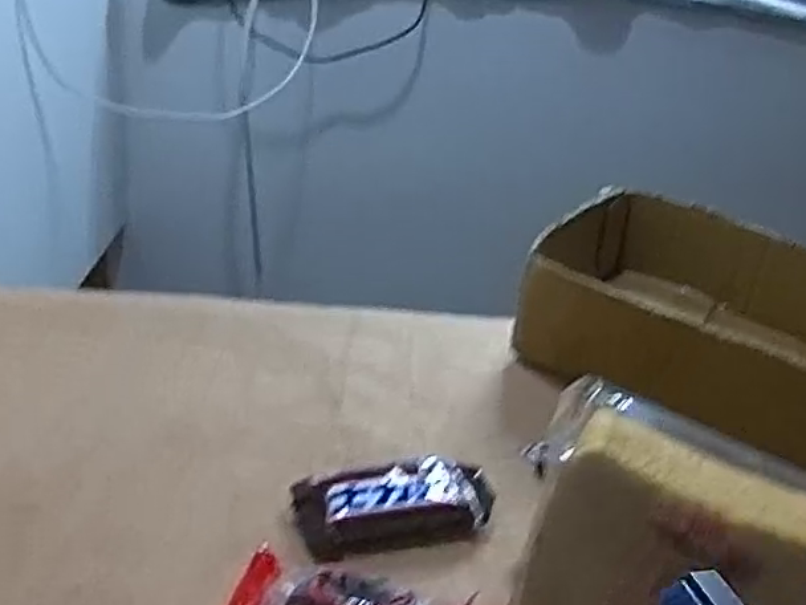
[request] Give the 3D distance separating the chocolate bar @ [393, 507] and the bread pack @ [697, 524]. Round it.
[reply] Around 12 cm.
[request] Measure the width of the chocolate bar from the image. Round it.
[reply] Around 3 cm.
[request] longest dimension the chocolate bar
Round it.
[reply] Around 8 cm.
